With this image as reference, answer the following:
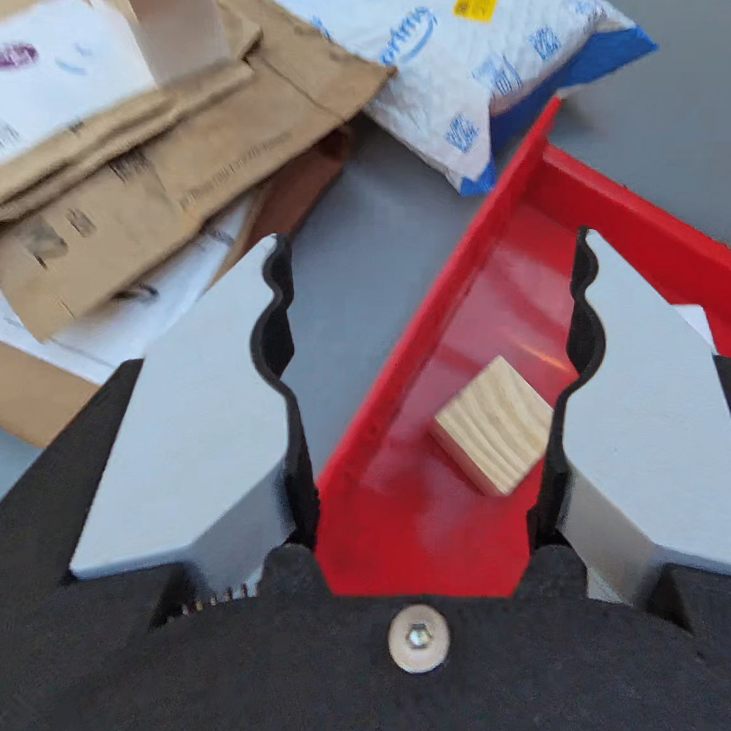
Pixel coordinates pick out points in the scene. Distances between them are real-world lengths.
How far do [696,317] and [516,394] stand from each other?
12.5 centimetres

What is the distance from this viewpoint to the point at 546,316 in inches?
13.27

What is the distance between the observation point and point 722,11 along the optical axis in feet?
1.317

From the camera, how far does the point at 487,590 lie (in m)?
0.306

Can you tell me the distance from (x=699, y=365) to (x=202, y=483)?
7.9 centimetres

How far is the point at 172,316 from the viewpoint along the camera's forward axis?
0.287 metres

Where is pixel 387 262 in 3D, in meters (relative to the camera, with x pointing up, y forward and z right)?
(0.072, 0.344, 0.016)

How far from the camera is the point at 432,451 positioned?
0.319m

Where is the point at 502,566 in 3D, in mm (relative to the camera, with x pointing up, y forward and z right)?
(-109, 309, 80)

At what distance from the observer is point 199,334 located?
0.100 meters

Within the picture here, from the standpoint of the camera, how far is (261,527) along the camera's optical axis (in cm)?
7.7

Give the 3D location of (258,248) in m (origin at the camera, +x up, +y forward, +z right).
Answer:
(0.029, 0.122, -0.024)

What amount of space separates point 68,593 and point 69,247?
250 mm

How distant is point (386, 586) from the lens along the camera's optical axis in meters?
0.306

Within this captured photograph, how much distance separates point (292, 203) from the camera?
0.330 meters

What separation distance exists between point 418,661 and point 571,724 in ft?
0.051
